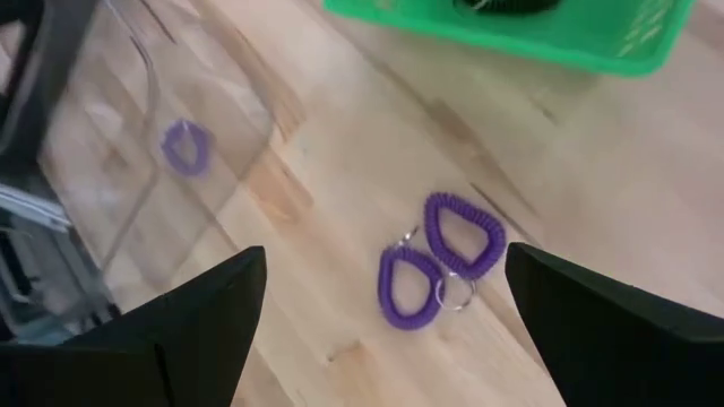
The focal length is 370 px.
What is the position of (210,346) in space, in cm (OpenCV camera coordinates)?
(-3.0, 2.9, 7.4)

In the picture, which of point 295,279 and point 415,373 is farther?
point 295,279

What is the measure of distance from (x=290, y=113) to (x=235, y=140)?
59mm

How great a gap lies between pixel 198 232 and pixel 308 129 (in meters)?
0.15

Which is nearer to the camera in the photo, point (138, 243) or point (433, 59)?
point (433, 59)

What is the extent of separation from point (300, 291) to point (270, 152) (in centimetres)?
11.0

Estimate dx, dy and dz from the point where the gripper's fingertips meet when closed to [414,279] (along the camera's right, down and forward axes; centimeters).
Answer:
(2.5, 3.2, 12.9)

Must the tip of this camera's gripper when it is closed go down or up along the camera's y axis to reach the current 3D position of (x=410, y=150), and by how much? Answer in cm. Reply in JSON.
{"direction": "up", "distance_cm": 5.1}

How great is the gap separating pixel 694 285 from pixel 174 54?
0.40m

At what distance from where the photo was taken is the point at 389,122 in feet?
0.79

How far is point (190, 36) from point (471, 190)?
275 millimetres

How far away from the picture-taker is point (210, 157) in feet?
1.04

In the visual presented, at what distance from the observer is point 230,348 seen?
0.271 feet

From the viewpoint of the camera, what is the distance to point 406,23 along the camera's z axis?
7.00 inches

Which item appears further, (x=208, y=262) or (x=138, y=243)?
(x=138, y=243)

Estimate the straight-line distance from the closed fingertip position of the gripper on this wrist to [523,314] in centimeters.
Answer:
3.7

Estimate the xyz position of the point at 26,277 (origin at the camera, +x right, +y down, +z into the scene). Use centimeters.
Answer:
(-30.3, 6.9, 33.1)

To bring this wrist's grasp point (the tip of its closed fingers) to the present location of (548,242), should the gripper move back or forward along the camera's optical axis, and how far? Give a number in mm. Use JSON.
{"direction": "forward", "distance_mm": 92}

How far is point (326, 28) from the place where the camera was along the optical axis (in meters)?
0.26

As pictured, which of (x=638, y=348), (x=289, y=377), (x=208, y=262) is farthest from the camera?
(x=208, y=262)

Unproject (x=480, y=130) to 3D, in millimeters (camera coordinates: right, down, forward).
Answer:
(70, -41, 214)

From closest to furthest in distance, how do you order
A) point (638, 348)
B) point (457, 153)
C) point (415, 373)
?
1. point (638, 348)
2. point (457, 153)
3. point (415, 373)

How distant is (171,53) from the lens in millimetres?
334

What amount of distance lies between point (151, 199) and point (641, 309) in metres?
0.39

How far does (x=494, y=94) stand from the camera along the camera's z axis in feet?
0.69

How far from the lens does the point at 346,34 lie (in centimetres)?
25.0

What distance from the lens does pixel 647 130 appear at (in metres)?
0.18
